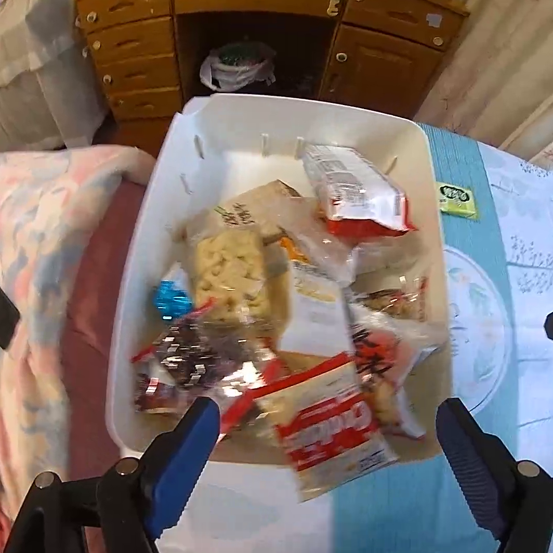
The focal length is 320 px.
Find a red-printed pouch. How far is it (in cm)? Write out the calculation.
Position in the image: (321, 419)
Endpoints: (281, 445), (368, 406)
Size in pixels = sqrt((368 - 281)^2 + (445 - 406)^2) = 95 px
Actual size ≈ 5.8 cm
Depth = focal length * actual size / size in pixels = 320 * 5.8 / 95 = 19.5 cm
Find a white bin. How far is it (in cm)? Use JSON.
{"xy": [229, 144], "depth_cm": 29.7}
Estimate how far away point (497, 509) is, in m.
0.061
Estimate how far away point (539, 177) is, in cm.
40.9
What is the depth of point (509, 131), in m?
0.458
